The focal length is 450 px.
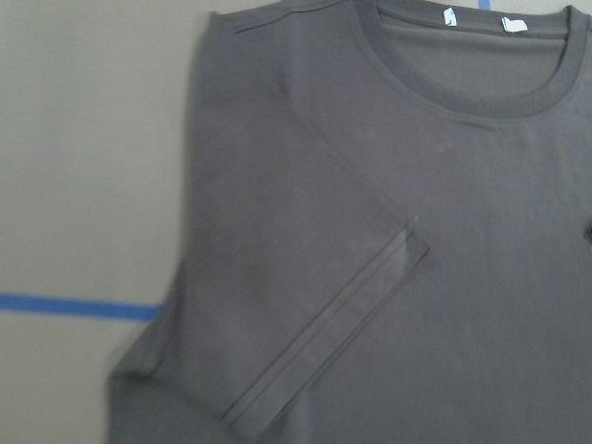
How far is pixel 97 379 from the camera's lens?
0.963 feet

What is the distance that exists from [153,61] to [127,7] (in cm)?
5.7

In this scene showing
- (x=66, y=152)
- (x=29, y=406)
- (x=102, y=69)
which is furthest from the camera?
(x=102, y=69)

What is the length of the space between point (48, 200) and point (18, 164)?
36 mm

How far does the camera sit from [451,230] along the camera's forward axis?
0.34 metres

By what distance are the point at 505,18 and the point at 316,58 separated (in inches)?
7.67

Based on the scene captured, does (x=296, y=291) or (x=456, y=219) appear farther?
(x=456, y=219)

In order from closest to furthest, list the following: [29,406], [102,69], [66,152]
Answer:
[29,406] < [66,152] < [102,69]

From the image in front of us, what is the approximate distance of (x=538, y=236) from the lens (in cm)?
35.7

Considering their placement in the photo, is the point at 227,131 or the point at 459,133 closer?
the point at 227,131

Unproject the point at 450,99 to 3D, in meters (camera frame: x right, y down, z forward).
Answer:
(0.131, -0.104, 0.377)

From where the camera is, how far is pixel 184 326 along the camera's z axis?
0.30 m

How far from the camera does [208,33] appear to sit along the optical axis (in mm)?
369

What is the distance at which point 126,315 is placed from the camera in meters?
0.30

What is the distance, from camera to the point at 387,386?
308mm

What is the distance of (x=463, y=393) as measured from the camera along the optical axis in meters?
0.32

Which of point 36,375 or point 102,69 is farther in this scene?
point 102,69

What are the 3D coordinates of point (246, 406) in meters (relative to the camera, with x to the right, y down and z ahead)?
(-0.031, 0.117, 0.283)

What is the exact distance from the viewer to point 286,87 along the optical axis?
35.7 cm

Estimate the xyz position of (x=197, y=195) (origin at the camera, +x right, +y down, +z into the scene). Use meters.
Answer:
(-0.072, -0.019, 0.329)

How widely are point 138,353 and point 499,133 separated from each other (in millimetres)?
331

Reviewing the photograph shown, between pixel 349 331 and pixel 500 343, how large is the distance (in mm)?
120

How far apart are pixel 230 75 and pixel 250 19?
55 millimetres
